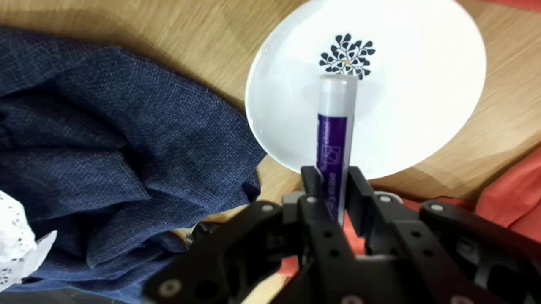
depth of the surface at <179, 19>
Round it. Around 23 centimeters
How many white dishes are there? There is one white dish.
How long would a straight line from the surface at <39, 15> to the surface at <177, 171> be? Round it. Around 16 centimeters
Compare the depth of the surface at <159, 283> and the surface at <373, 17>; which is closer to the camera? The surface at <159, 283>
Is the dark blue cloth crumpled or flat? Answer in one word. Crumpled
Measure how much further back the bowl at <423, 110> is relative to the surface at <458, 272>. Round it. Around 16 centimeters
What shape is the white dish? The white dish is round.
